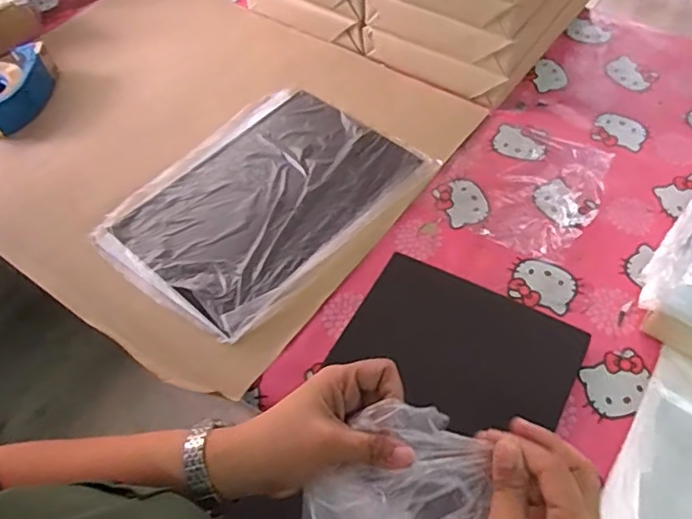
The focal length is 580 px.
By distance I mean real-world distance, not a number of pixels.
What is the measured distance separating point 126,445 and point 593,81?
34.13 inches

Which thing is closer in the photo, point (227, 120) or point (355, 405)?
point (355, 405)

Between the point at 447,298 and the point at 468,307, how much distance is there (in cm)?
2.8

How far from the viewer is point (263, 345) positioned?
2.272ft

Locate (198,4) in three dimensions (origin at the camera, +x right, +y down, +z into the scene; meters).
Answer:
(-0.272, -0.473, 1.081)

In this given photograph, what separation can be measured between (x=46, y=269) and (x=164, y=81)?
1.280 feet

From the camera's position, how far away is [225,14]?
1067mm

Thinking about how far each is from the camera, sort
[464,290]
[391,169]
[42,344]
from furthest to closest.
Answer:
[42,344] > [391,169] > [464,290]

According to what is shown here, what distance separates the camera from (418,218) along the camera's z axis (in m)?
0.789

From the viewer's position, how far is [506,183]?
0.819m

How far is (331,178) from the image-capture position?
0.822 metres

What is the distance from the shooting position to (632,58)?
947 millimetres

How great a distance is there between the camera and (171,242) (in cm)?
76.9

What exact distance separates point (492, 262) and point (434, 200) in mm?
124

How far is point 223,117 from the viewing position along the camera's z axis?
0.910 meters

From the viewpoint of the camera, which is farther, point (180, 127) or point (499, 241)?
point (180, 127)

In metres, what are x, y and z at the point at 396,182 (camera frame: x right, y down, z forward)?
(0.072, -0.109, 0.815)

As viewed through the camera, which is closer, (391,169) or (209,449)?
(209,449)

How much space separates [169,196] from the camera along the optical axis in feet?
2.681

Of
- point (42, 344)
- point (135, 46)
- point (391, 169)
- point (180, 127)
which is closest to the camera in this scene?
point (391, 169)

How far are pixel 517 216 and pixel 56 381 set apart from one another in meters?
1.066

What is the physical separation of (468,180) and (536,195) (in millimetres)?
96

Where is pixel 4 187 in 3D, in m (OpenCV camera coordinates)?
(-0.498, -0.106, 0.861)
